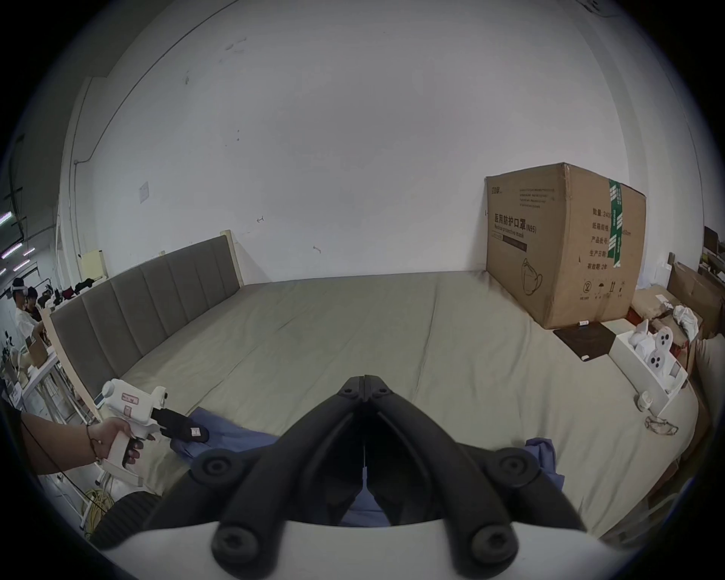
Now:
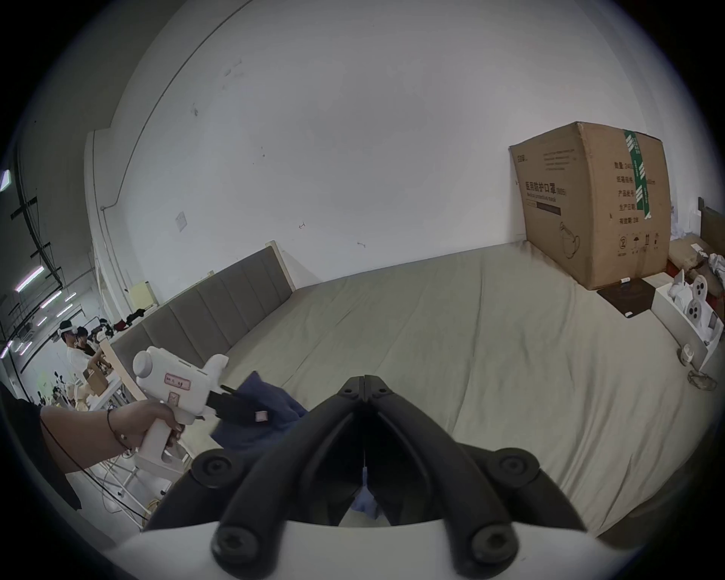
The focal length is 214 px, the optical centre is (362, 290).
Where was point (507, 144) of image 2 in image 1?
[485, 174]
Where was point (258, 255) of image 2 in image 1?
[210, 242]
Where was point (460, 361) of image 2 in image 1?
[402, 388]
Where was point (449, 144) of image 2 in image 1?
[427, 163]
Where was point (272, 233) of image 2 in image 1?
[229, 222]
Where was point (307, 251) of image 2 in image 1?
[261, 247]
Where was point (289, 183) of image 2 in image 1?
[257, 173]
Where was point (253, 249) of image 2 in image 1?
[207, 236]
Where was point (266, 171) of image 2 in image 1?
[237, 156]
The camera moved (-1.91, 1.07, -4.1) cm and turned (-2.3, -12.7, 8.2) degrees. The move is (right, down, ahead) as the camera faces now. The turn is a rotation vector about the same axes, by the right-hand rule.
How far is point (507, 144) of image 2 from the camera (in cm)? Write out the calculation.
Match in image 1: (485, 174)
Lens distortion: too large to triangulate
Depth ≈ 75.1 cm
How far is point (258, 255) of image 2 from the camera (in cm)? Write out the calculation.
Match in image 1: (210, 242)
Lens distortion: too large to triangulate
Depth ≈ 122.6 cm
